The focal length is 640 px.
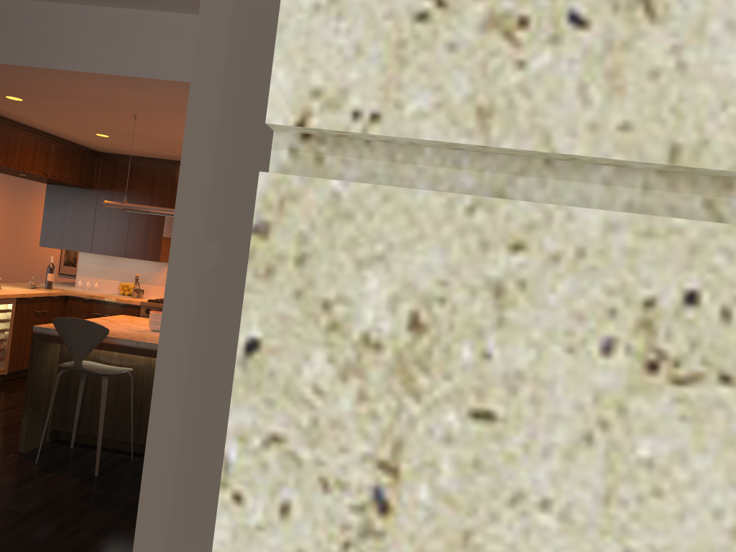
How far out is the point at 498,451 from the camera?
0.79ft

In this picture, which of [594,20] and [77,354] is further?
[77,354]

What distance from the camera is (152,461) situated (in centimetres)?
34

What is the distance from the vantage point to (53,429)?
15.8ft

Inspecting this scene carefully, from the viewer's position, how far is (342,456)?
9.7 inches

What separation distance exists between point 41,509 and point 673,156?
4219mm

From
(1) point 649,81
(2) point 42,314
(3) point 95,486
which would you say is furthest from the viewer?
(2) point 42,314

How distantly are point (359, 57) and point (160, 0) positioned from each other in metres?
3.92

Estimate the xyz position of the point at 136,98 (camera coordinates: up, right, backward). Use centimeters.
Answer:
(124, -161, -445)

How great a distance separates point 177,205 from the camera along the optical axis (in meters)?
0.34

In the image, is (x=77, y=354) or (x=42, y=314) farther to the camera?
(x=42, y=314)

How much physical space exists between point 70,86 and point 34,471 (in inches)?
102

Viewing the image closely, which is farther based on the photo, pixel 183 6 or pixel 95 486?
pixel 95 486

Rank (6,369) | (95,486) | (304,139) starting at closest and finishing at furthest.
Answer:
1. (304,139)
2. (95,486)
3. (6,369)

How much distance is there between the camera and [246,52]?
331 millimetres

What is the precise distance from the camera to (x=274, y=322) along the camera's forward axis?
0.82ft

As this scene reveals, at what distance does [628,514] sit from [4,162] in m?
6.89

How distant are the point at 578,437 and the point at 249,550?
0.44ft

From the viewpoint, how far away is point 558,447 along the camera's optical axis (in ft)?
0.78

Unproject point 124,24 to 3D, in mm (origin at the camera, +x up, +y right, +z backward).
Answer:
(1532, -1479, -3876)

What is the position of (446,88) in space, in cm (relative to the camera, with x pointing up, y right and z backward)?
(7, 3, -24)

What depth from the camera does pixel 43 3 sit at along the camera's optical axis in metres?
3.93

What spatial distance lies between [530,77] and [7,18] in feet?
15.2
